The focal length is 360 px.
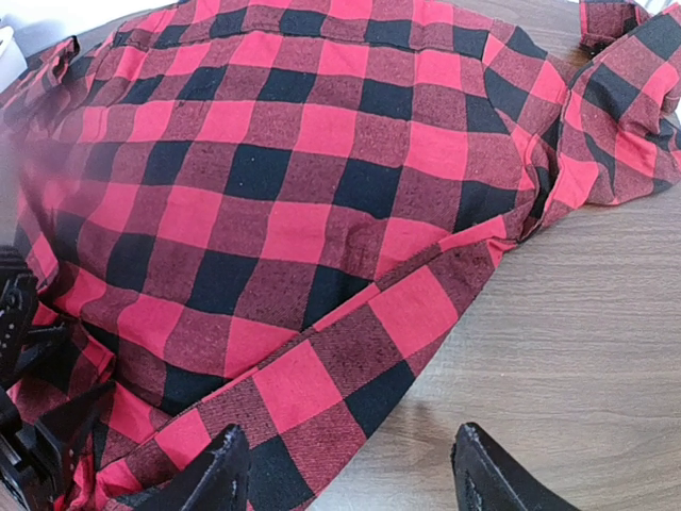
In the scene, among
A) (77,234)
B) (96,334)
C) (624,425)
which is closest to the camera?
(624,425)

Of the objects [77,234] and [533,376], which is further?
[77,234]

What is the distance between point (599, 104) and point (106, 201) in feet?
1.325

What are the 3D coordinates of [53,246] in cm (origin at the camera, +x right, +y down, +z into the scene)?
(-25.1, -0.6, 23.9)

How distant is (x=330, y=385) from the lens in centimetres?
18.1

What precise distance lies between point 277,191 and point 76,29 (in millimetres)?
497

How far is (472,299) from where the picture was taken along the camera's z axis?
19.7 cm

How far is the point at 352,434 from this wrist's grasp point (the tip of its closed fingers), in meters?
0.086

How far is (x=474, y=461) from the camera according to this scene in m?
0.077

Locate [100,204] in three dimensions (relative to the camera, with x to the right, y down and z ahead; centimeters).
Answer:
(-20.1, -4.0, 24.7)

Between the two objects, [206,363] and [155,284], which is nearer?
[206,363]

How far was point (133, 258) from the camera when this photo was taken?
0.225 meters

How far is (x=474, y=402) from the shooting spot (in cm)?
18.6

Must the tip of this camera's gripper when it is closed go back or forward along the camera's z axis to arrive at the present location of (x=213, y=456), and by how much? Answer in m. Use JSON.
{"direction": "back", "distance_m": 0.020}

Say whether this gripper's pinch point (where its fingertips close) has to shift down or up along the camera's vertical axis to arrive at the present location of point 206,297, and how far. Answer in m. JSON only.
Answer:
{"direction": "up", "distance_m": 0.027}

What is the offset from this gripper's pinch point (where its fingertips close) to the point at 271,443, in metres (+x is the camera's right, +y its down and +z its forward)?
(-0.040, 0.045, 0.076)

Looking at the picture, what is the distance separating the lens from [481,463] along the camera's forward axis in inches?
2.80

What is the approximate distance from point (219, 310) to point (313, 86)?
0.592ft

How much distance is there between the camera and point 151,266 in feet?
0.726

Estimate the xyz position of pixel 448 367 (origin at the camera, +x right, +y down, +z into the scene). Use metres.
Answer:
(0.059, 0.065, 0.194)

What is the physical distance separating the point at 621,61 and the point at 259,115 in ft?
0.957

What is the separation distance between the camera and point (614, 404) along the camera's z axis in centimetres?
17.3

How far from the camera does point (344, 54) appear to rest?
26.9cm

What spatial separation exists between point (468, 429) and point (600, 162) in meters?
0.221

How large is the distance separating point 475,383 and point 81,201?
330mm

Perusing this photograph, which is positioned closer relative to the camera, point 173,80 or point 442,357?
point 442,357

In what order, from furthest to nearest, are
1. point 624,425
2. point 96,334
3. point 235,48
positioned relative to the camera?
point 235,48 → point 96,334 → point 624,425
